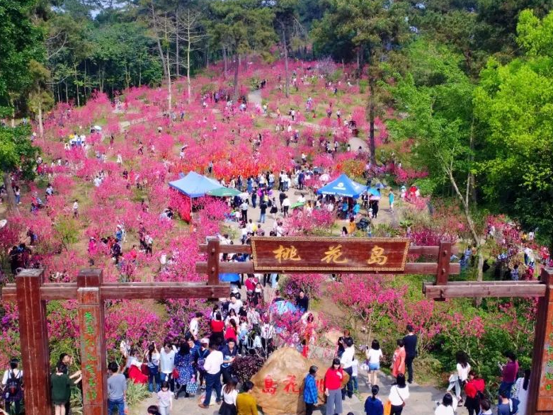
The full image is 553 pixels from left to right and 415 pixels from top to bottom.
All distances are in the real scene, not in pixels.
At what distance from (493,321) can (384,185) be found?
58.0 feet

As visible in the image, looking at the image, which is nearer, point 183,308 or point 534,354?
point 534,354

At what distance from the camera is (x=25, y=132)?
19.7 metres

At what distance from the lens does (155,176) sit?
25.4 metres

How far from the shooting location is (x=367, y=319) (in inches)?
521

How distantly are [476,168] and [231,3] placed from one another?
29.2 m

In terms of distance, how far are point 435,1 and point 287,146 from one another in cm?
3620

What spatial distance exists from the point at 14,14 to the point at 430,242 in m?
14.0

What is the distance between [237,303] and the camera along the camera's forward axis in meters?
13.4

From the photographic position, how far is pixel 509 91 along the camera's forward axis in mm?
16714

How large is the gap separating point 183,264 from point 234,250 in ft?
20.0

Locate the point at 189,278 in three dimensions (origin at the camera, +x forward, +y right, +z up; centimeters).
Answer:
(1491, -215, -176)

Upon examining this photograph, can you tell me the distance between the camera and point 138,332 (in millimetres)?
11908

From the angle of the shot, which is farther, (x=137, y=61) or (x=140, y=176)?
(x=137, y=61)

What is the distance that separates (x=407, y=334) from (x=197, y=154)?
18735 millimetres

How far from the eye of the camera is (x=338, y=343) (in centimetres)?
1184

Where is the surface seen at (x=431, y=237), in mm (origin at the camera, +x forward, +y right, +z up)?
(18593, 4943, -959)

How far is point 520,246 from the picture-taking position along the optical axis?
1877cm

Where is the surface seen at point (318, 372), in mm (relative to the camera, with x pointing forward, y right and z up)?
(11398, 807, -3143)

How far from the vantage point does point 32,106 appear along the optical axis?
94.1 ft

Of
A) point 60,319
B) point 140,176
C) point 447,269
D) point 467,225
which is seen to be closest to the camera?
point 447,269

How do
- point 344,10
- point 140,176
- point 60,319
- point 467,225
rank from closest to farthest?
1. point 60,319
2. point 467,225
3. point 140,176
4. point 344,10

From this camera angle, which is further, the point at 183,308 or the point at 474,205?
the point at 474,205
